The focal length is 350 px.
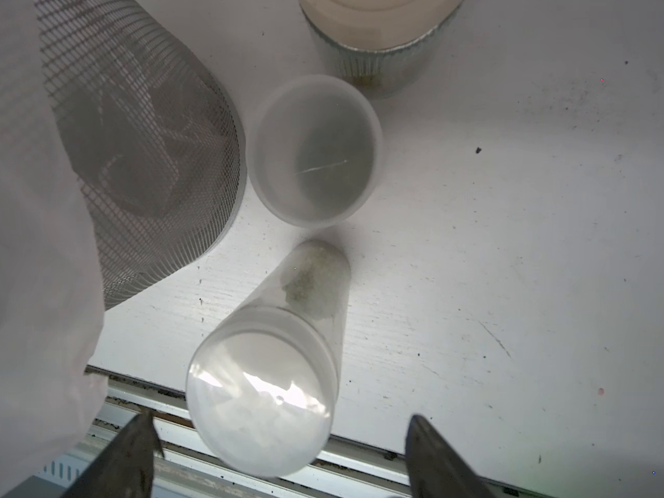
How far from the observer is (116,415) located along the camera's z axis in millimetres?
337

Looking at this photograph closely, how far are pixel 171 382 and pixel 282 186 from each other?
0.258m

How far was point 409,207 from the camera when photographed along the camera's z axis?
284 mm

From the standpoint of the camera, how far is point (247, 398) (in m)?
0.121

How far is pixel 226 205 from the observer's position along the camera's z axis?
26.2 cm

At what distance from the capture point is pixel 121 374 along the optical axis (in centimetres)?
33.0

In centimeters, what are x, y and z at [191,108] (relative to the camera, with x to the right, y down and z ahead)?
(-8.8, -8.2, 20.4)

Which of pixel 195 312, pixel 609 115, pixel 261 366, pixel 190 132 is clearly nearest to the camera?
pixel 261 366

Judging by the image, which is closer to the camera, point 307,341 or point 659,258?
point 307,341

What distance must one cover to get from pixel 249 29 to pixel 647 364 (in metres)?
0.378

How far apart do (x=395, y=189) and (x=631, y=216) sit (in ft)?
0.514

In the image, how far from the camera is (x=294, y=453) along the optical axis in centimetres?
12.3

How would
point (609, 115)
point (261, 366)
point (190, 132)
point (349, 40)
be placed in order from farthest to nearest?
point (609, 115)
point (190, 132)
point (349, 40)
point (261, 366)

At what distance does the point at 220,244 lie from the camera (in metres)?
0.301

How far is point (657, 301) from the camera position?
0.282 meters

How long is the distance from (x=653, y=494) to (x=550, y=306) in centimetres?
15.1

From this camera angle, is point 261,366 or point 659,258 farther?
point 659,258

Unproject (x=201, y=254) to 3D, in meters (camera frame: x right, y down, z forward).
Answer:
(-0.111, 0.004, 0.280)

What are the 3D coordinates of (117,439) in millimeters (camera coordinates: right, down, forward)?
(-51, 42, 76)

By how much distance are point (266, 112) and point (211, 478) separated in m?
0.337

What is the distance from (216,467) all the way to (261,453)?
0.856 feet

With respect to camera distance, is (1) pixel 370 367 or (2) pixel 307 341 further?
(1) pixel 370 367

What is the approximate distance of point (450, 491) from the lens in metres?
0.077
